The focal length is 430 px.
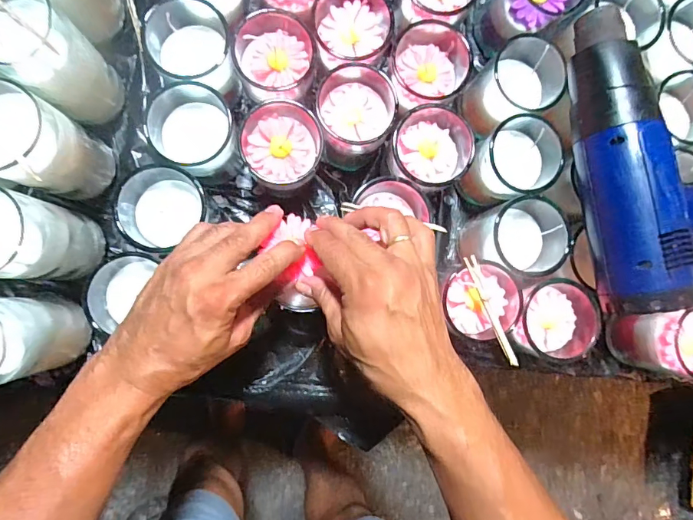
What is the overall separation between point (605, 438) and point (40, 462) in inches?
55.07

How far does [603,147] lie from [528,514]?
0.904 ft

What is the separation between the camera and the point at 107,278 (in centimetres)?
35.3

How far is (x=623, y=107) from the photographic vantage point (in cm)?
33.8

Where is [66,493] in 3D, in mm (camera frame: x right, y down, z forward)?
(-165, 138, 254)

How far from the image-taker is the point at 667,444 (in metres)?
1.230

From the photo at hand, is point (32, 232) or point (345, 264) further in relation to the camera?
point (32, 232)

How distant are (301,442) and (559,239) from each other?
94.4cm

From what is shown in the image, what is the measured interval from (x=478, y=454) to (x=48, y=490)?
0.258 m

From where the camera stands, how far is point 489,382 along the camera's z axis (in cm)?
122.7

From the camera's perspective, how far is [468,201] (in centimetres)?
46.5

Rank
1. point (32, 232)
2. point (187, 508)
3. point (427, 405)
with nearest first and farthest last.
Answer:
1. point (427, 405)
2. point (32, 232)
3. point (187, 508)

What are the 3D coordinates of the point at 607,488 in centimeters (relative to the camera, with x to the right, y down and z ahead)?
(74.2, 64.9, 122.2)

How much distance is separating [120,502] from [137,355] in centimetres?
106.4

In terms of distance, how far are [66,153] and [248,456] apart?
0.955m

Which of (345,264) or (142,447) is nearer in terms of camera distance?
(345,264)

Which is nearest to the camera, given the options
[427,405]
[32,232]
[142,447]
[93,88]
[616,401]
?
[427,405]

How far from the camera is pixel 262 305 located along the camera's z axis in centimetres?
33.5

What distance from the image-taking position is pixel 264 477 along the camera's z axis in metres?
1.116

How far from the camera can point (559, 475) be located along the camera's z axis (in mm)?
1197

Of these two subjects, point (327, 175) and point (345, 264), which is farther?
point (327, 175)

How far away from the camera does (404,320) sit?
0.281 m

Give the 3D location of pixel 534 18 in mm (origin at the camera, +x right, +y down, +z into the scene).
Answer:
(181, -232, 413)
